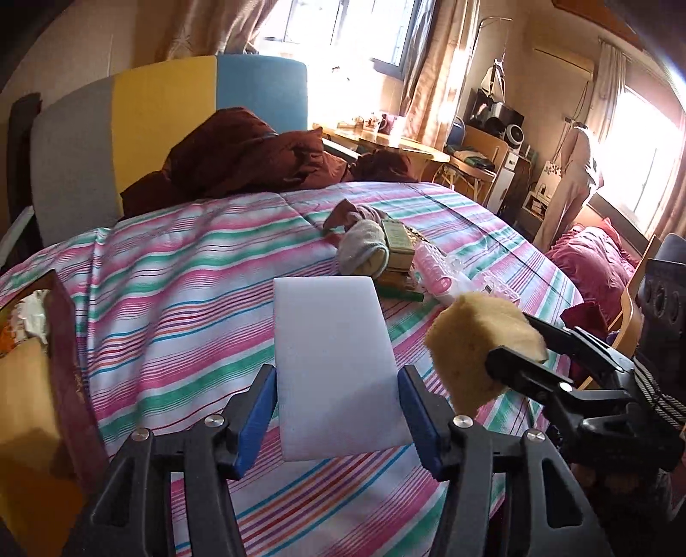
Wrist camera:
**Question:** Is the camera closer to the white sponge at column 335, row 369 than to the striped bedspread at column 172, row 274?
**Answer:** Yes.

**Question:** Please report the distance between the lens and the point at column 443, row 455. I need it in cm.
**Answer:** About 6.4 cm.

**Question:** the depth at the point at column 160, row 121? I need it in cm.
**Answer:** About 55.6 cm.

